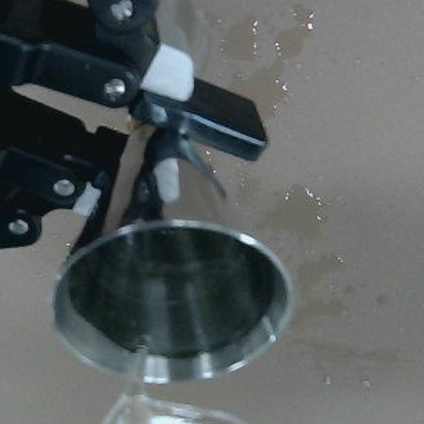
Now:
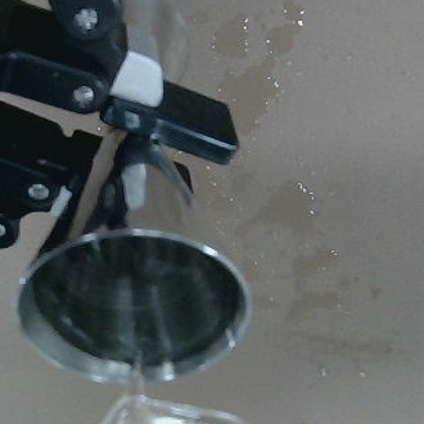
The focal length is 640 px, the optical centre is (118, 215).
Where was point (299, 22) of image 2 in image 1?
[309, 25]
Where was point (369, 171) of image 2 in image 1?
[376, 176]
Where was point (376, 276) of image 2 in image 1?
[382, 283]
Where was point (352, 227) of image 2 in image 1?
[359, 233]
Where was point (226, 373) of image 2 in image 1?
[229, 381]
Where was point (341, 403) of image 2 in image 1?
[345, 413]
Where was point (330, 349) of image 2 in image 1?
[335, 357]
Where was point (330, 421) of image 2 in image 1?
out of view
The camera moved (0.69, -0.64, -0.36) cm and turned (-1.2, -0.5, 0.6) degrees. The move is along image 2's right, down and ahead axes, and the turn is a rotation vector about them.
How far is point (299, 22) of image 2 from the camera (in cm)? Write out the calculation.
In image 1: (309, 25)
Lens distortion: small
Corrected for the turn = (309, 25) rotated by (1.2, 0.5, -0.6) degrees = (314, 8)
Shift in x = 314 - 299 = 15 px
Pixels from centre = 314 - 118 = 196 px
Depth = (focal length * move right - pixels from centre * move ahead) / shift = (640 * 0.69 - 196 * (-0.36)) / 15 = (441.6 - (-70.56)) / 15 = 512.16 / 15 = 34.1 cm
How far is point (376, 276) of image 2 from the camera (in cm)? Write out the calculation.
In image 1: (382, 283)
Lens distortion: small
Corrected for the turn = (382, 283) rotated by (1.2, 0.5, -0.6) degrees = (389, 267)
Shift in x = 389 - 376 = 13 px
Pixels from centre = 389 - 118 = 271 px
Depth = (focal length * move right - pixels from centre * move ahead) / shift = (640 * 0.69 - 271 * (-0.36)) / 13 = (441.6 - (-97.56)) / 13 = 539.16 / 13 = 41.5 cm
